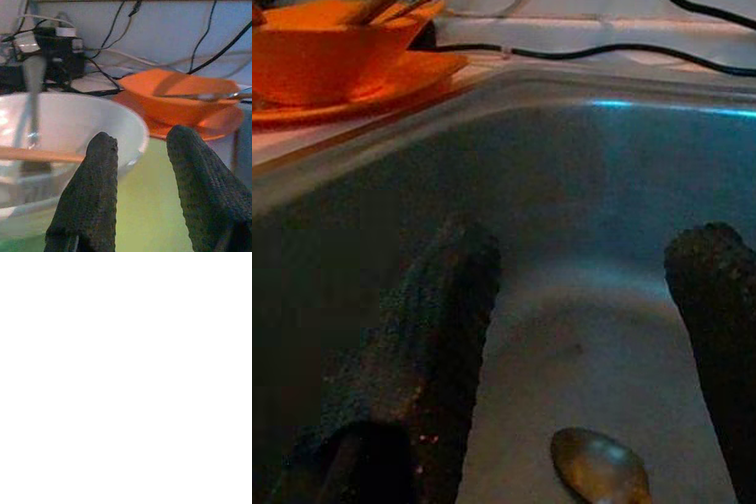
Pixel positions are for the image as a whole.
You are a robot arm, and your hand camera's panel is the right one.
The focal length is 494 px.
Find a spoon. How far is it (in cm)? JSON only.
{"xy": [598, 467], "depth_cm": 28.7}
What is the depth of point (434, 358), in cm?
6.5
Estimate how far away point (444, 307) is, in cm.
7.1
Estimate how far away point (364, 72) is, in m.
0.351
